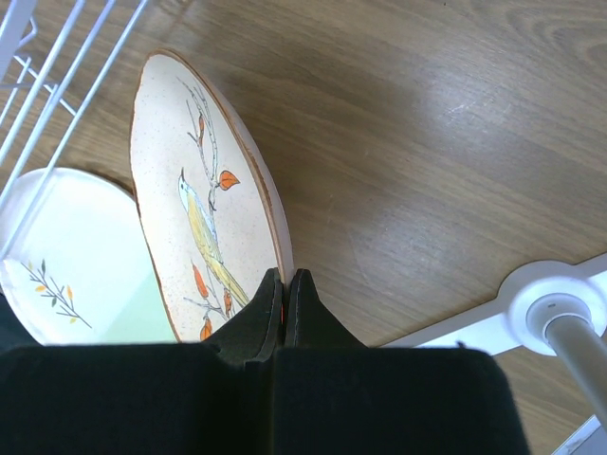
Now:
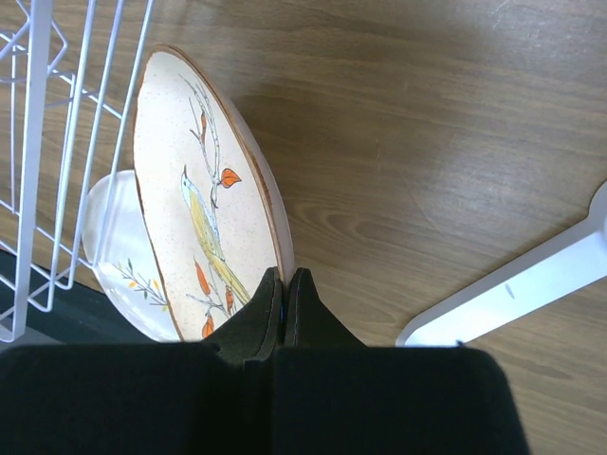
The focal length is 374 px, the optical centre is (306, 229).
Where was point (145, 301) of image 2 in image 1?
[52, 310]
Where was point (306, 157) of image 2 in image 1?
hidden
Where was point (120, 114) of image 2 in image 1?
[75, 110]
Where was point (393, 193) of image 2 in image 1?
[336, 246]
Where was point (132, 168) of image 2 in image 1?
[76, 166]
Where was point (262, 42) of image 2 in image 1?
[241, 80]
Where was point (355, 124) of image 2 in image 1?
[314, 176]
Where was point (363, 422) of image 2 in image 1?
on the gripper
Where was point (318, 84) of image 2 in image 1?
[287, 132]
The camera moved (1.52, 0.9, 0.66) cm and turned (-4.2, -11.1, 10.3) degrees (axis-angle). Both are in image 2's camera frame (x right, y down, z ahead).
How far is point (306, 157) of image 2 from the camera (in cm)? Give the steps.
Same point in image 1: hidden, so can't triangulate
Depth ≈ 27.9 cm
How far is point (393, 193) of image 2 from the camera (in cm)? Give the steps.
Same point in image 1: (336, 246)
Lens distortion: small
Without the rotation = (336, 246) rotated by (4.2, 11.1, -10.3) degrees = (411, 206)
Shift in x = 411 - 393 = 18 px
Pixels from centre = 411 - 306 = 105 px
Depth = (focal length × move right - pixels from centre × move ahead) / shift = (374 × 1.52 - 105 × 0.66) / 18 = (568.48 - 69.3) / 18 = 499.18 / 18 = 27.7 cm
